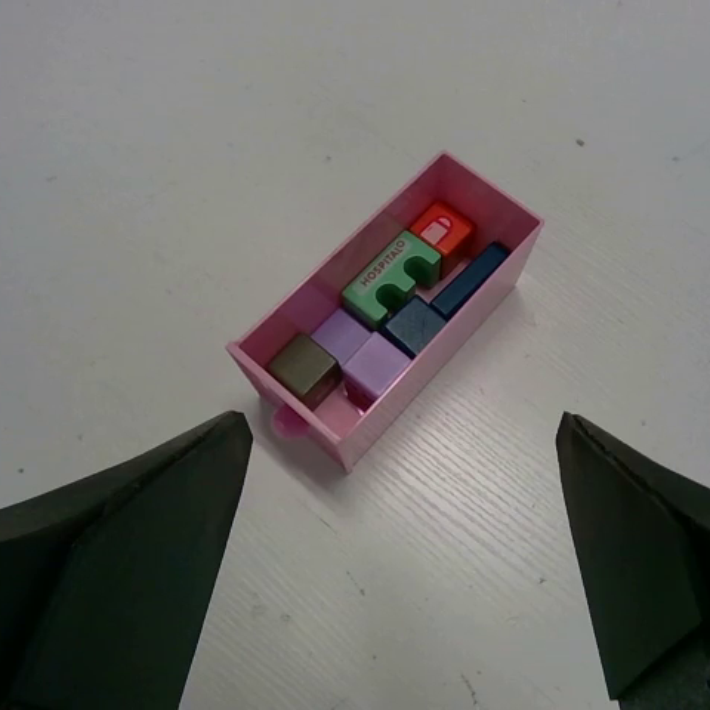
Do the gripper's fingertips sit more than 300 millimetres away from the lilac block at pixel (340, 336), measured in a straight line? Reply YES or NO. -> NO.
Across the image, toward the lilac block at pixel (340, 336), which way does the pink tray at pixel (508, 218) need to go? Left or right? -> Left.
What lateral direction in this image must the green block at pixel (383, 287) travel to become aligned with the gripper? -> Right.
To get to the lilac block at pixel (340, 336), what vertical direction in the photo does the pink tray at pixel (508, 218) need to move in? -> Down.
